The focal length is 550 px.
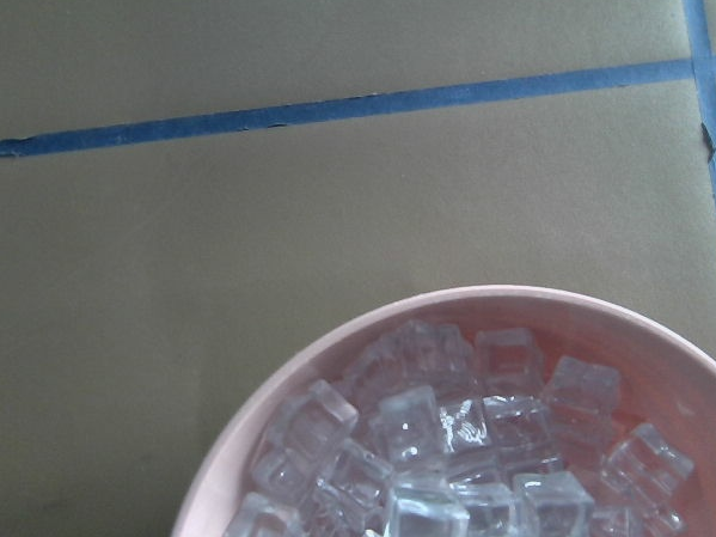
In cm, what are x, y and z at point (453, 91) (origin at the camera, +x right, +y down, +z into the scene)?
(4.7, -8.8, 27.4)

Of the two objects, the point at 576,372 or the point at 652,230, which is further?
the point at 652,230

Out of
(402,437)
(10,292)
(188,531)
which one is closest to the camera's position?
(188,531)

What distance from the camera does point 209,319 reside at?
0.878ft

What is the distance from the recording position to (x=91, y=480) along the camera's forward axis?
0.263 meters

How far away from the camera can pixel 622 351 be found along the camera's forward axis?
195mm

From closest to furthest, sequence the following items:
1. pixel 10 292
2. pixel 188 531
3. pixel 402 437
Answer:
1. pixel 188 531
2. pixel 402 437
3. pixel 10 292

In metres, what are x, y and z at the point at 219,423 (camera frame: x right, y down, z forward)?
(-0.066, 0.074, 0.265)

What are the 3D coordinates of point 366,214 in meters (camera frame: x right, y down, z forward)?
(0.004, -0.026, 0.270)

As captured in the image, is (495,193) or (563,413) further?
(495,193)

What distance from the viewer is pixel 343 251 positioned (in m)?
0.269

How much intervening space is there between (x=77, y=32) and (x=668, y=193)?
11.96 inches

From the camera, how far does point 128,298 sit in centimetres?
26.8

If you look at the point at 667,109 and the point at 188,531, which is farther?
the point at 667,109

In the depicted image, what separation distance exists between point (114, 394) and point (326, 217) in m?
0.133

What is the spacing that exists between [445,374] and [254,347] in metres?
0.104

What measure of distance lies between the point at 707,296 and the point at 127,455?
290 mm

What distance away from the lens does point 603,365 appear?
0.699 feet

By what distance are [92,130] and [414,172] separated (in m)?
0.159

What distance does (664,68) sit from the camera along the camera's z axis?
10.78 inches

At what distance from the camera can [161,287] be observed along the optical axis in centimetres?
26.9

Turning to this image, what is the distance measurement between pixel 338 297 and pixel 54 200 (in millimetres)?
147

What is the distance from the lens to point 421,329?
198 mm
